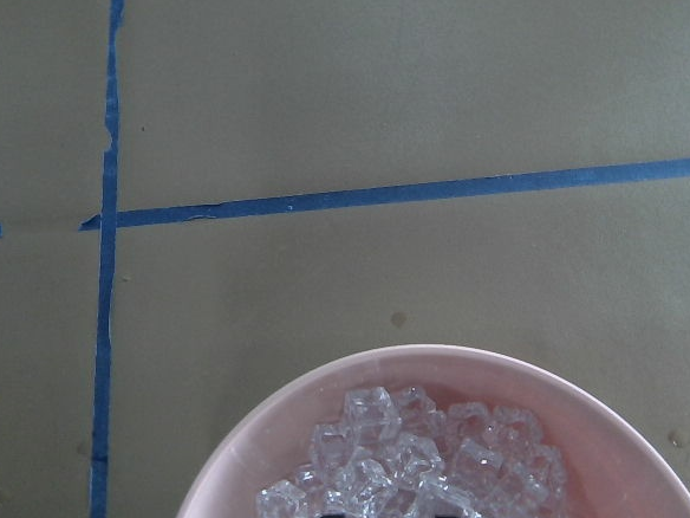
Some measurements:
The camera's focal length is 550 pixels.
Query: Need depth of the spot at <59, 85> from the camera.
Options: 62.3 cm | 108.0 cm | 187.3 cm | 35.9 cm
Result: 35.9 cm
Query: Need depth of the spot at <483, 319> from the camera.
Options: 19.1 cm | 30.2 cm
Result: 30.2 cm
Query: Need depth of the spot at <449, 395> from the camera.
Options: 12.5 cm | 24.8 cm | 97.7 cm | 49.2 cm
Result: 24.8 cm
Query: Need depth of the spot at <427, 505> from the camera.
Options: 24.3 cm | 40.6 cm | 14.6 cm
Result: 24.3 cm
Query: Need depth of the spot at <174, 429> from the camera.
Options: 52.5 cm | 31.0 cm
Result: 31.0 cm
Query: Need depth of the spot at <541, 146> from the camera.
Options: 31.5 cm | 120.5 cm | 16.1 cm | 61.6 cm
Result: 31.5 cm
